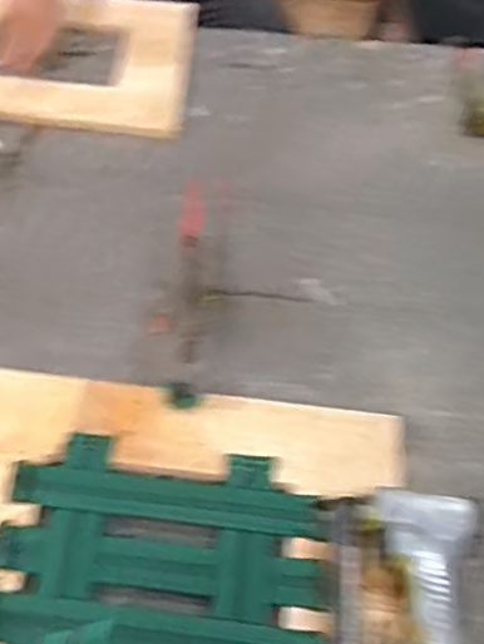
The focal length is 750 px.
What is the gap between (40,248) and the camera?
919 mm

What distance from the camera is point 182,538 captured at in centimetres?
65.6

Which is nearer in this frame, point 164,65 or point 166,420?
point 166,420

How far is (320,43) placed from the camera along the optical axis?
134.2 cm

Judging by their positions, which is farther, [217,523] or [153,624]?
[217,523]

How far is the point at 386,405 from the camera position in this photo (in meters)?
0.810

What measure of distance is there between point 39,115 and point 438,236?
1.915 feet

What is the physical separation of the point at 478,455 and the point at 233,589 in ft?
0.947

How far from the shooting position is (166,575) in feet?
2.053

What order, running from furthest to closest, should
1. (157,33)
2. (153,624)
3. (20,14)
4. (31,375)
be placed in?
(157,33), (20,14), (31,375), (153,624)

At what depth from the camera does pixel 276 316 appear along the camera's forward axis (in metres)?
0.897

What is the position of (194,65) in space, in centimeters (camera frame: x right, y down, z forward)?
(-8.3, -40.5, 126.9)

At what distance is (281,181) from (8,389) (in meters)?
0.546

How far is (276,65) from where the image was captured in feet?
4.228

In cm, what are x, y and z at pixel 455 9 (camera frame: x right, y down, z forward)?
(48.7, -72.1, 196.6)

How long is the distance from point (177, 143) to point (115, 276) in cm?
29.5

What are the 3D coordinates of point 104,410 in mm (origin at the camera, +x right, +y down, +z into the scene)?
(-138, 89, 732)

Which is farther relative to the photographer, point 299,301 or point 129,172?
point 129,172

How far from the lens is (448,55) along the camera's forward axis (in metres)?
1.338

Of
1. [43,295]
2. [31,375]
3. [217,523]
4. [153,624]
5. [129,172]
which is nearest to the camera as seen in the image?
[153,624]

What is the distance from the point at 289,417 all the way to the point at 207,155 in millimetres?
493

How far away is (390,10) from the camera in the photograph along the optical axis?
6.579 feet

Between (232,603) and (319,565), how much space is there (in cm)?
8.3
